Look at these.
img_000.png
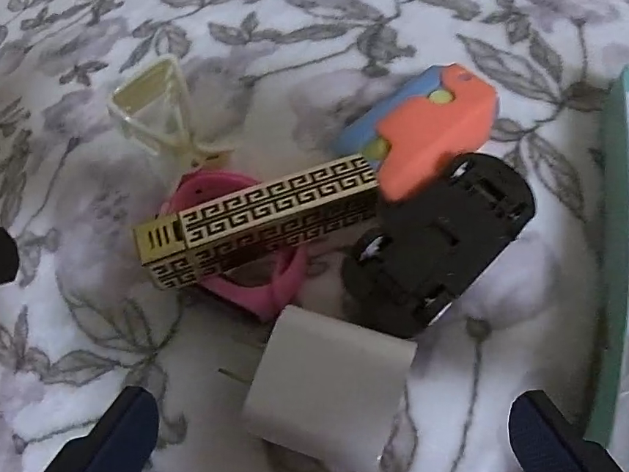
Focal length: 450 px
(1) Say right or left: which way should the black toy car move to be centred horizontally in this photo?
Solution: left
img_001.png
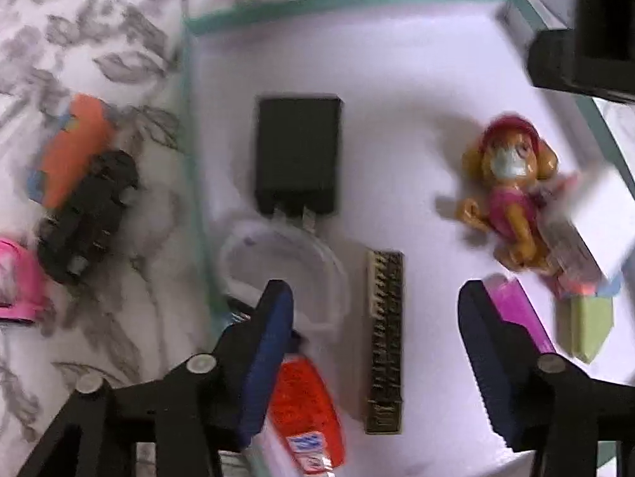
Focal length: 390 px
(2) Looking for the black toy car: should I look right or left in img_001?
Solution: left
